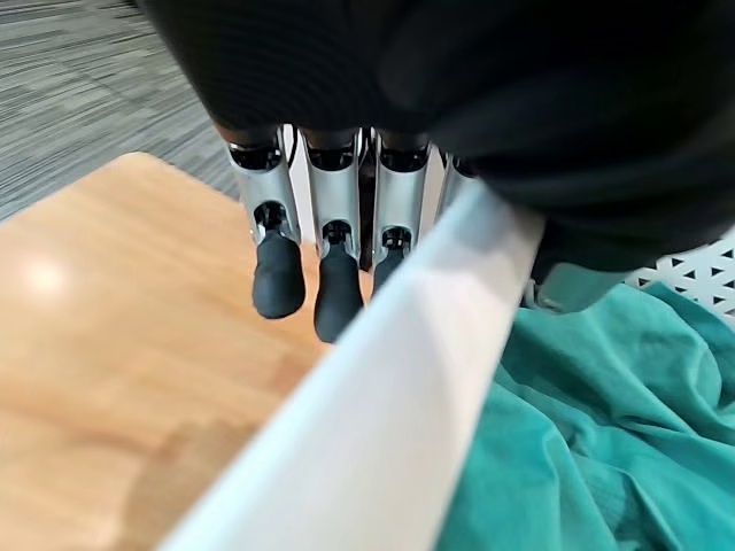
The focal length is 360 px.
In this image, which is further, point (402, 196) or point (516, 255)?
point (402, 196)

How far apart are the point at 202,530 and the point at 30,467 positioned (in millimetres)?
159

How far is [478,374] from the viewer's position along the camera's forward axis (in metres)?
0.06

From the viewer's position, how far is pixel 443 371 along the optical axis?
0.06m

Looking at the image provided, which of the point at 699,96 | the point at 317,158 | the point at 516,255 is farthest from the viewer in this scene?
the point at 317,158

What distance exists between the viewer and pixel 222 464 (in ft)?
0.59

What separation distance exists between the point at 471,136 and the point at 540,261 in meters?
0.04

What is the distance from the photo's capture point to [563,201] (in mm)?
63

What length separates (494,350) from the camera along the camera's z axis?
0.200 feet

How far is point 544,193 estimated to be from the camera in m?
0.06

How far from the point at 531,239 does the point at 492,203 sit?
1.1cm

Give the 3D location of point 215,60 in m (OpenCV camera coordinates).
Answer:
(-0.024, -0.036, 0.054)

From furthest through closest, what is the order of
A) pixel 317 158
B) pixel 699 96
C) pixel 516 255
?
pixel 317 158 → pixel 516 255 → pixel 699 96

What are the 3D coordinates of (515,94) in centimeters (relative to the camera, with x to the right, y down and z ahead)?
(2.0, -2.9, 5.1)

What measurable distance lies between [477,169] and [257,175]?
7.2cm

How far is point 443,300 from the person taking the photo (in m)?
0.06

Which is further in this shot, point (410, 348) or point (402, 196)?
point (402, 196)

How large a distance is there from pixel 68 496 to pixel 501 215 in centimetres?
19.4

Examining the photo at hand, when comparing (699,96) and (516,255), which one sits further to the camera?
(516,255)

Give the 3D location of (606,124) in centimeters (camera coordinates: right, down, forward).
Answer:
(3.1, -2.3, 4.9)

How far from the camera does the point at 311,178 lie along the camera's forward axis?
0.389 feet

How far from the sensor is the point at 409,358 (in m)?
0.06

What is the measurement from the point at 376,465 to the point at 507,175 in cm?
5.3
